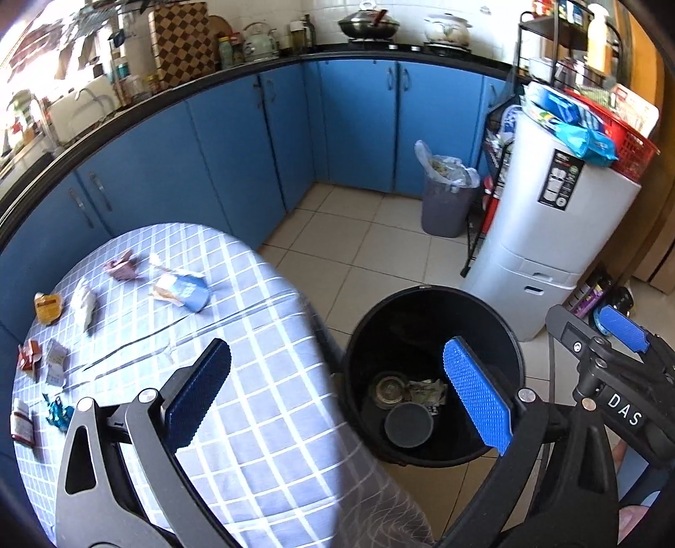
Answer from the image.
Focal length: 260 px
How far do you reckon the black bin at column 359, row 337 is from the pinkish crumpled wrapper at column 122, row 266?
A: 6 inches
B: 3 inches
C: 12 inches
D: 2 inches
C
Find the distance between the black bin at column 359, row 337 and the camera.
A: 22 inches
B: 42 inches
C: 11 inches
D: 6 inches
C
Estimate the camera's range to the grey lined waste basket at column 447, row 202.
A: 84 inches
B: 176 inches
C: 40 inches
C
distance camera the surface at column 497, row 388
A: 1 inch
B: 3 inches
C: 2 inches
B
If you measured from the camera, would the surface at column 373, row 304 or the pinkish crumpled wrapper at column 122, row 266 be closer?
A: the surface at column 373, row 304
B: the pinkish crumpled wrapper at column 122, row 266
B
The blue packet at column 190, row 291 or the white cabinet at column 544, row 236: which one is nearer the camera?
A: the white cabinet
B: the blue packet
B
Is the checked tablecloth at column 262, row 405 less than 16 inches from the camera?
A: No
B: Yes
B
